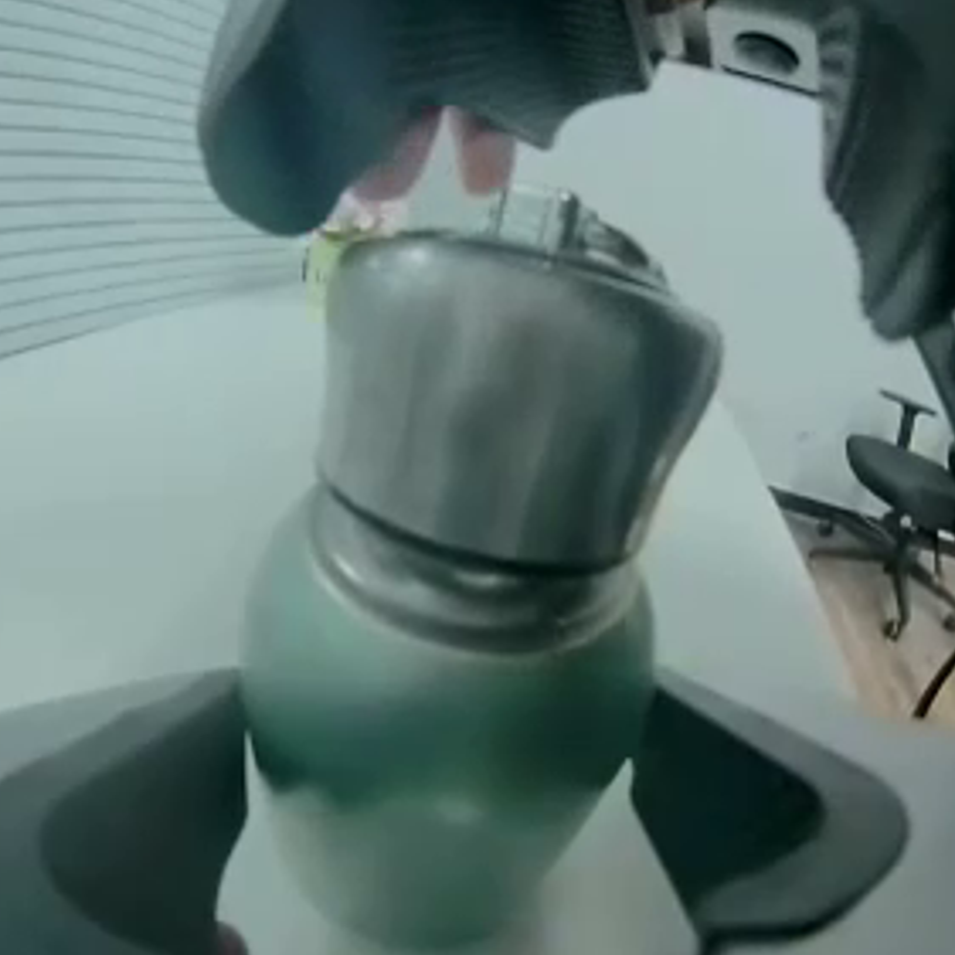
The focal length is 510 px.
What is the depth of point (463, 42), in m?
0.085
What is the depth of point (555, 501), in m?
0.049
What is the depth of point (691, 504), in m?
0.313
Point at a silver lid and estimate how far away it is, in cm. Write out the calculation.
Position in the image: (514, 399)
Edges: (484, 556), (536, 254)
Apparent span = sqrt((536 - 484)^2 + (556 - 254)^2) = 306 px
True span ≈ 2.9 cm
Distance = focal length * true span / apparent span = 510 * 2.9 / 306 = 4.8 cm
